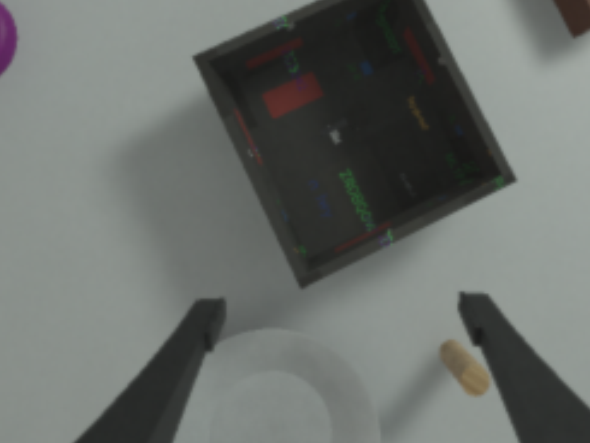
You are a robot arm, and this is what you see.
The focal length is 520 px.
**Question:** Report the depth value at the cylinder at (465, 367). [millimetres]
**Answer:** The z-distance from the camera to the cylinder at (465, 367) is 383 millimetres.

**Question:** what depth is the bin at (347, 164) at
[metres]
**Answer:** The bin at (347, 164) appears at a camera distance of 0.441 metres.

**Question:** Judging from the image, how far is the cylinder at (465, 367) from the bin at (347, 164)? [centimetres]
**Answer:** Measured point to point, the cylinder at (465, 367) and the bin at (347, 164) are 17.9 centimetres apart.

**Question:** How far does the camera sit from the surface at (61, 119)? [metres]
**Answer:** Measured from the camera, the surface at (61, 119) is 0.454 metres away.

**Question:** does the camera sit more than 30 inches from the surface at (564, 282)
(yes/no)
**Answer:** no

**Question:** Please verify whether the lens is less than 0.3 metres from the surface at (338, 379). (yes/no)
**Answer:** no

